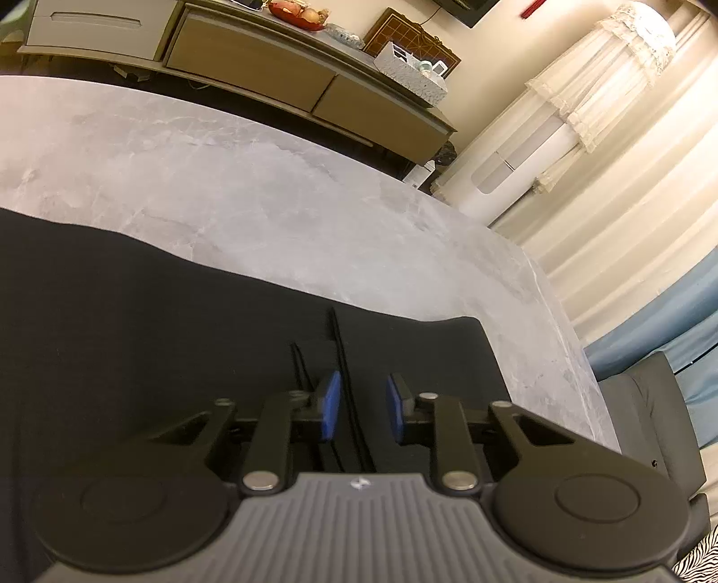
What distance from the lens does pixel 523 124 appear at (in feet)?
4.00

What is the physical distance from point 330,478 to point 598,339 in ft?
5.31

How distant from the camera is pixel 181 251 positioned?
153 mm

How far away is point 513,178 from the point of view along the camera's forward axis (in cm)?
137.0

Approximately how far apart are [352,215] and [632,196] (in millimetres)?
1576

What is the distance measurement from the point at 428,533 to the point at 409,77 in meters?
1.26

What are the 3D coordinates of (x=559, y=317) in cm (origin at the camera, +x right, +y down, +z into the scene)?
(32.2, 1.9, 47.8)

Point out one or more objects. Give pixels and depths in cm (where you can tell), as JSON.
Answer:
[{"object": "garment", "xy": [134, 322], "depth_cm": 11.9}, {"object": "dark chair", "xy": [650, 417]}, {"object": "long low sideboard", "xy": [251, 67], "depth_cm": 82.3}, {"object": "white air conditioner", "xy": [516, 165], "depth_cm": 132.3}]

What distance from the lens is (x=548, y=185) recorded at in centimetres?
134.7

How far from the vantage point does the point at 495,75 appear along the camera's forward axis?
1.28 meters

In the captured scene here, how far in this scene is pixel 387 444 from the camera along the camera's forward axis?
146mm

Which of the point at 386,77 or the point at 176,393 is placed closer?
the point at 176,393

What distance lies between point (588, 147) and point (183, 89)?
171.1 centimetres

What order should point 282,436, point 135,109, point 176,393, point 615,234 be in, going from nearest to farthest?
point 282,436 → point 176,393 → point 135,109 → point 615,234

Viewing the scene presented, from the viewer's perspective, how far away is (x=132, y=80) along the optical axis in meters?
0.79

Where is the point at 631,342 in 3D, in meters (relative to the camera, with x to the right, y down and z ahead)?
(1.234, 0.169, 1.156)

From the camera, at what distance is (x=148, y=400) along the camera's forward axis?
0.11 meters

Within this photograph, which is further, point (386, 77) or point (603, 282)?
point (603, 282)
